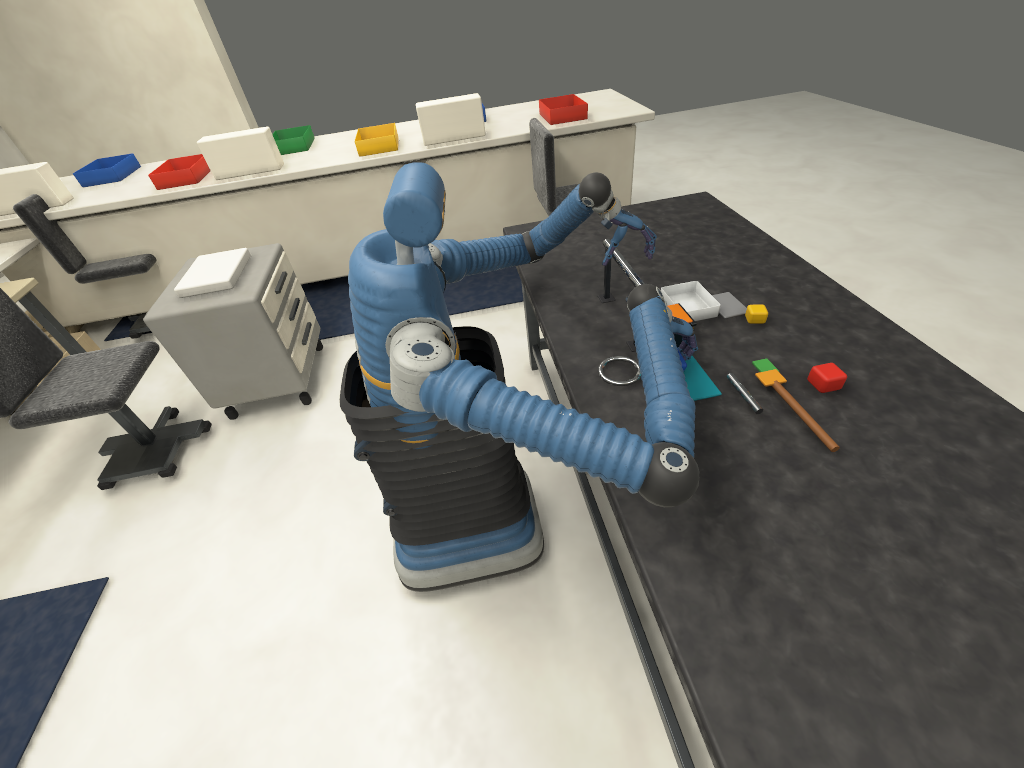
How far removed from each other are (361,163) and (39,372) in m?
1.931

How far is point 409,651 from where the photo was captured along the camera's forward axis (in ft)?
5.107

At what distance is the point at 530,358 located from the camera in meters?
2.503

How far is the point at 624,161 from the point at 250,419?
113.15 inches

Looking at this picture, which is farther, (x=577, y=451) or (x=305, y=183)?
(x=305, y=183)

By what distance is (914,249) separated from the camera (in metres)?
3.055

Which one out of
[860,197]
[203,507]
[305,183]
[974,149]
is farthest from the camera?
[974,149]

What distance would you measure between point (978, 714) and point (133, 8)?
6.886 meters

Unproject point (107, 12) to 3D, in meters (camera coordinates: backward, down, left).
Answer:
(-4.300, -3.479, 3.788)

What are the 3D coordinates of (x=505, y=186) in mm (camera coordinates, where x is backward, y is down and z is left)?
(-3131, -1347, 44)

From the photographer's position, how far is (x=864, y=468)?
3.310 ft

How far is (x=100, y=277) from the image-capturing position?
2892 millimetres

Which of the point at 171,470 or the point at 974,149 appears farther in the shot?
the point at 974,149

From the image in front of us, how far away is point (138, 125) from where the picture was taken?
4.893m

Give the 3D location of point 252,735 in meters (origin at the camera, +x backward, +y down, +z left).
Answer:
(-1.426, 1.091, 0.806)

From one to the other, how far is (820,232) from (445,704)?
3.763m

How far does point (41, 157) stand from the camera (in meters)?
4.925

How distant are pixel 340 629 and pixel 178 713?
0.532 metres

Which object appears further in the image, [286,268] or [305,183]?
[305,183]

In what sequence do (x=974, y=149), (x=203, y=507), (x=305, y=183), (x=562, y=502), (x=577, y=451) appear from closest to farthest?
1. (x=577, y=451)
2. (x=562, y=502)
3. (x=203, y=507)
4. (x=305, y=183)
5. (x=974, y=149)

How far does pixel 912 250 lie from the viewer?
3.049m

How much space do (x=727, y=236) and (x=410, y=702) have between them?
79.82 inches

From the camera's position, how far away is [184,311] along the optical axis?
2.034 m
